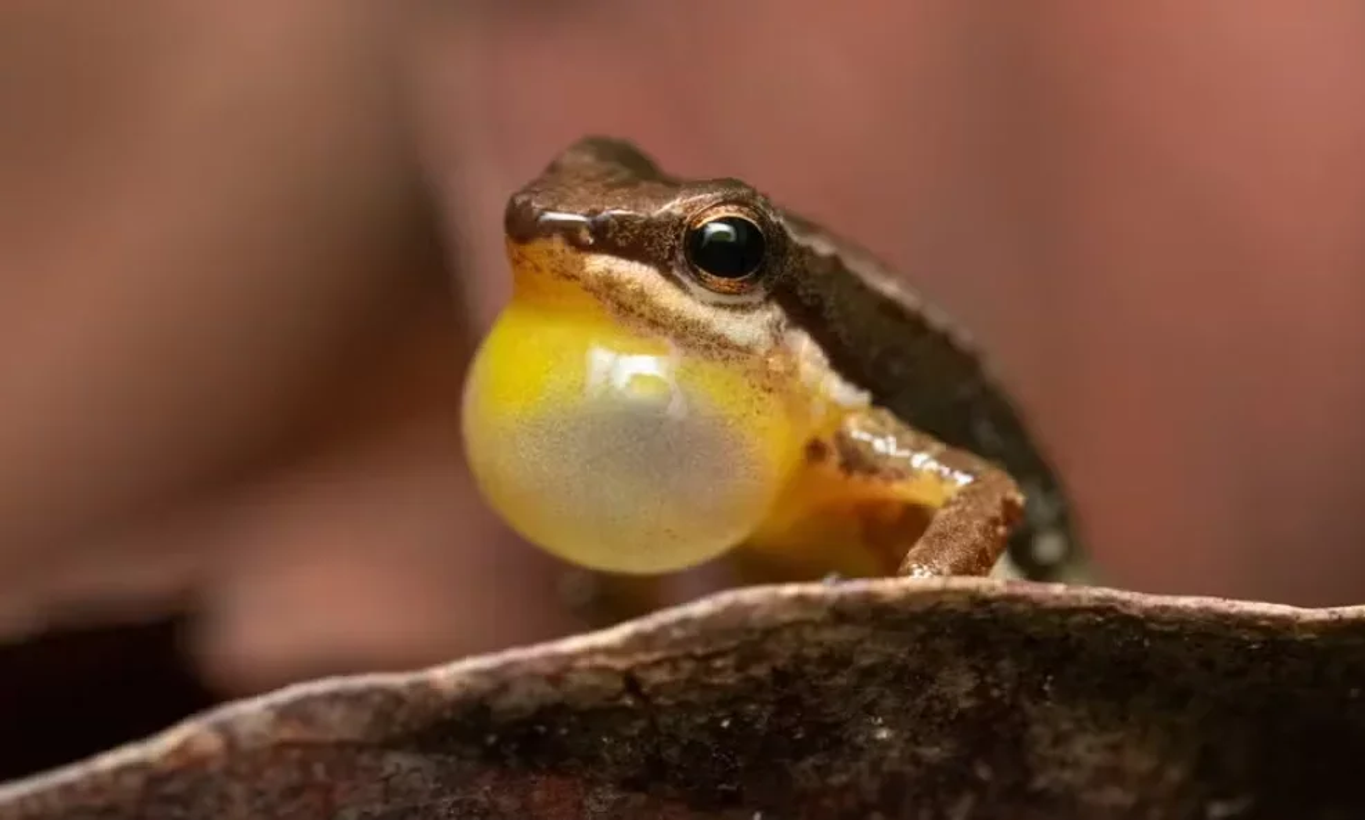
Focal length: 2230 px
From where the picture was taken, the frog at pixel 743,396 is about 2.5 inches away.
